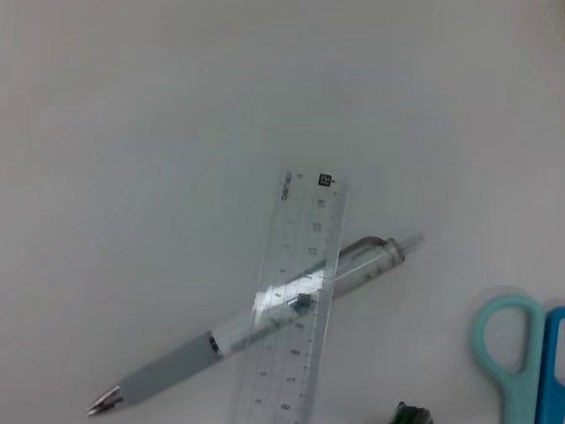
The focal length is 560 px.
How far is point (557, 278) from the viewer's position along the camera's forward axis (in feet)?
0.746

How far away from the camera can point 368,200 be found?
24.4 centimetres

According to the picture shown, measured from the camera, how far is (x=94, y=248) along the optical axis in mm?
245

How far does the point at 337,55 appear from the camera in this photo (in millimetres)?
273

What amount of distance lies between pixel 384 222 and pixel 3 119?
0.184m

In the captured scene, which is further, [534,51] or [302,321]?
[534,51]

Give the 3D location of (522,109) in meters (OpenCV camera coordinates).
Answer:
(0.108, -0.046, 0.256)

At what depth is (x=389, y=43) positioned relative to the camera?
27.3 centimetres

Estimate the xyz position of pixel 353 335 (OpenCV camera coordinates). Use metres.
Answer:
(0.028, 0.049, 0.225)

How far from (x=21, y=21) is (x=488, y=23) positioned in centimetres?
23.3

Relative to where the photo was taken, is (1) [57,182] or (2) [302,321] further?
(1) [57,182]

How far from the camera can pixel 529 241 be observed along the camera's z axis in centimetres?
23.3

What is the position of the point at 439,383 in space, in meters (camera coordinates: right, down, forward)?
(0.060, 0.065, 0.217)

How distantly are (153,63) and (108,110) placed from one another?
0.108 ft

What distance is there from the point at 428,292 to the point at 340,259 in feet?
0.124

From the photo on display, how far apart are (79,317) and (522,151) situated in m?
0.201

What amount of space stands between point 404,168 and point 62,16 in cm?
18.9

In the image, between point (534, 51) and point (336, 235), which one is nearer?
point (336, 235)

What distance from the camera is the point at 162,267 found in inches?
9.44

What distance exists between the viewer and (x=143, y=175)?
0.838 feet

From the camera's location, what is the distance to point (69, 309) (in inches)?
9.31
